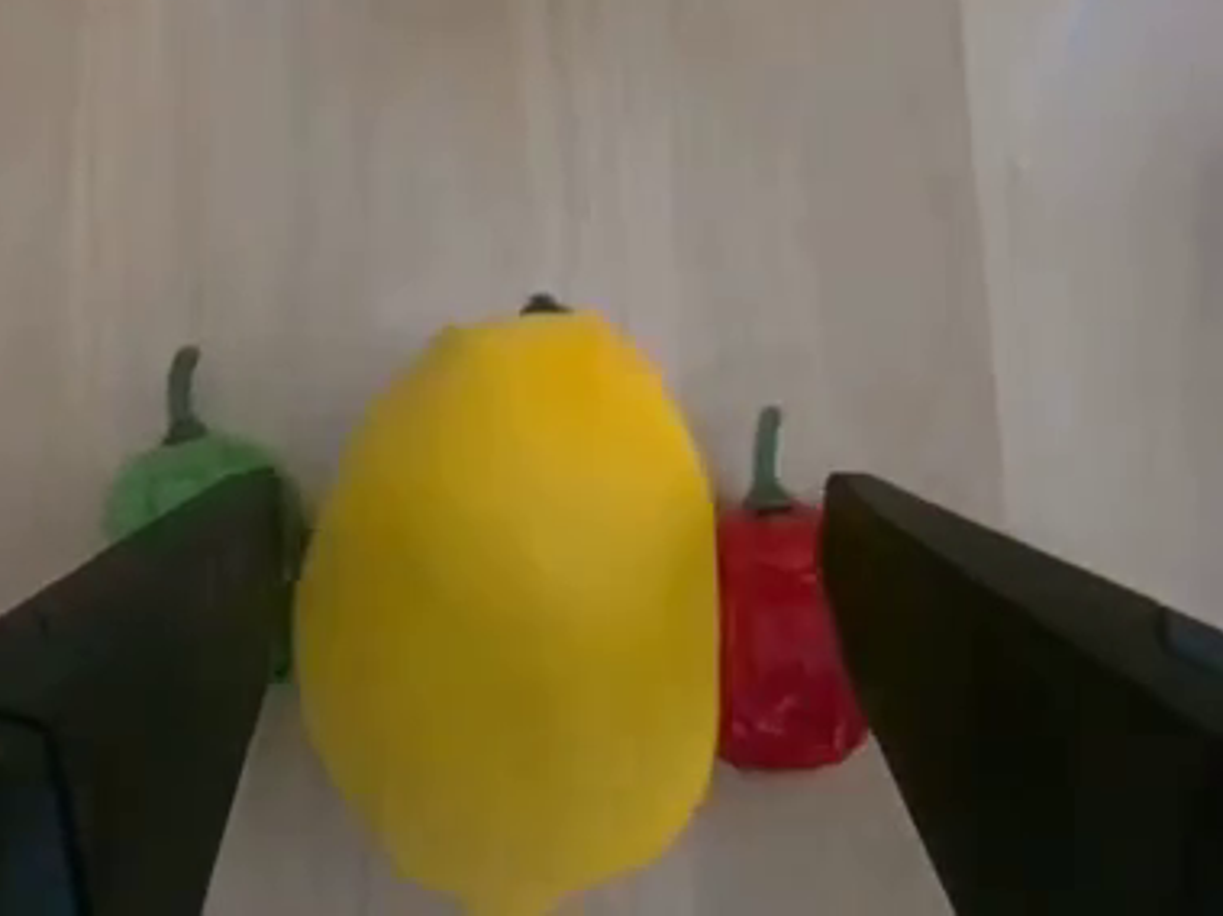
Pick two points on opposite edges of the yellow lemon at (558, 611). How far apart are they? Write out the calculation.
True span ≈ 4.4 cm
Opposite edges: (295, 611), (717, 611)
Span in pixels = 717 − 295 = 422 px
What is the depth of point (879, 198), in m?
0.156
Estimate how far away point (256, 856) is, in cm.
14.0
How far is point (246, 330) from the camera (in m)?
0.153
